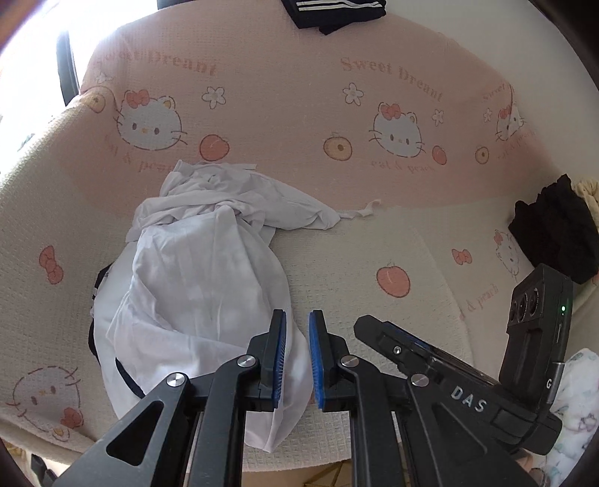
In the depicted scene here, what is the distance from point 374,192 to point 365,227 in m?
0.101

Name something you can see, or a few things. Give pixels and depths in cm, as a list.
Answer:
- white garment (210, 270): 21.2 cm

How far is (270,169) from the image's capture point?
43.2cm

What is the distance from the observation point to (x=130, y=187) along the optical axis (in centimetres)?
35.4

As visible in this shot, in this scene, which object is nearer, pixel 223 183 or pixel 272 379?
pixel 272 379

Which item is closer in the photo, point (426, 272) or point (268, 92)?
point (426, 272)

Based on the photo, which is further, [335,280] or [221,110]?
[221,110]

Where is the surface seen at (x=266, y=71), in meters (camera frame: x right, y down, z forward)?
(-0.063, -0.394, 0.375)

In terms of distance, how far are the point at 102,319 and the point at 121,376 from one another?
0.063 meters

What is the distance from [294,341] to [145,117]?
1.715ft

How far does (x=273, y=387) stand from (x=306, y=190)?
37.4 cm

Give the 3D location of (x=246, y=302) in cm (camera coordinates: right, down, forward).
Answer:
(-4.8, 4.5, 21.5)

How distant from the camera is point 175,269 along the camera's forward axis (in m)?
0.196

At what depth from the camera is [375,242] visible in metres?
0.350

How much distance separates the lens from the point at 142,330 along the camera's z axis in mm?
155

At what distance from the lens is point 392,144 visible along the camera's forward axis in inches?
19.23

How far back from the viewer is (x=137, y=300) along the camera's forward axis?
164 mm

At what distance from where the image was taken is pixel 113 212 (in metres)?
0.317
